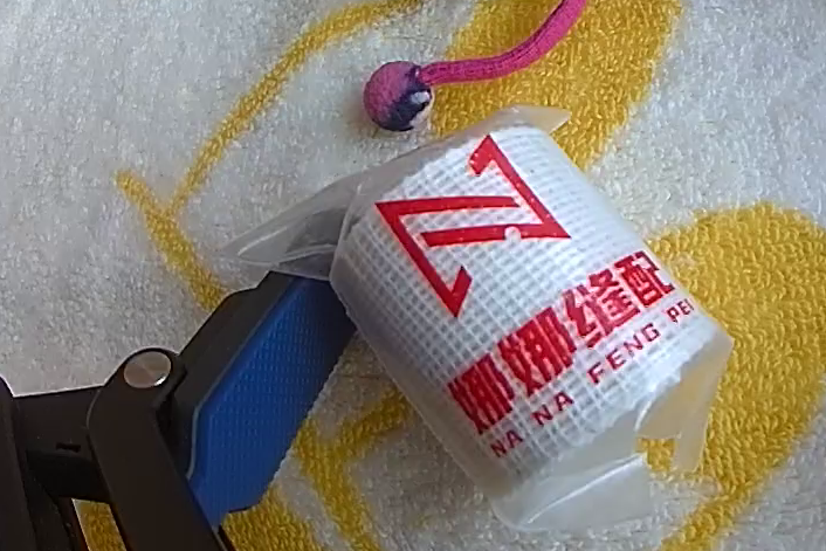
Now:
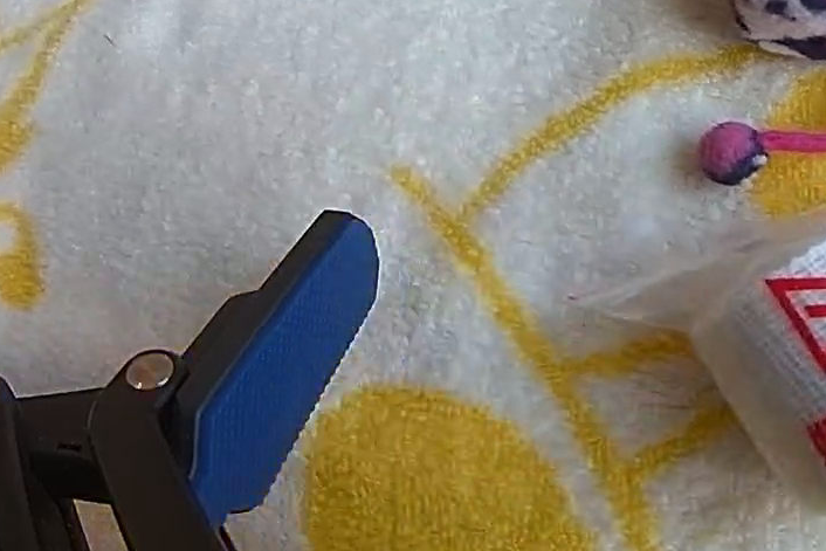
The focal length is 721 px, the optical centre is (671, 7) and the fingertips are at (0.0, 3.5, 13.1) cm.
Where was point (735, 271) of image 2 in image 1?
[350, 200]
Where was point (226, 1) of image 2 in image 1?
out of view
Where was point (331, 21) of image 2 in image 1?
[73, 47]
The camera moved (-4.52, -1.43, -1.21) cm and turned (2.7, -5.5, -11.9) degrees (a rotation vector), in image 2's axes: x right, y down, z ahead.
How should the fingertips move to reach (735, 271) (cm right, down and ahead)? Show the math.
Match in image 1: (350, 200)
Lens distortion: too large to triangulate
Depth ~ 10.4 cm
Right of the camera ~ 1.0 cm
Down from the camera ~ 4.0 cm
From the fingertips = (right, down, depth) - fingertips = (1.0, 4.0, 10.4) - (0.0, 3.5, 13.1) = (1.0, 0.5, -2.7) cm
Between the fingers? maybe
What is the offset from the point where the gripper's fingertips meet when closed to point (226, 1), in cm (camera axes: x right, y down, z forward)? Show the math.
Match in image 1: out of view, so can't triangulate
Depth ~ 13.9 cm
Right of the camera ~ -10.0 cm
Down from the camera ~ -0.1 cm
From the fingertips = (right, down, depth) - fingertips = (-10.0, -0.1, 13.9) - (0.0, 3.5, 13.1) = (-10.0, -3.6, 0.8) cm
Between the fingers? no
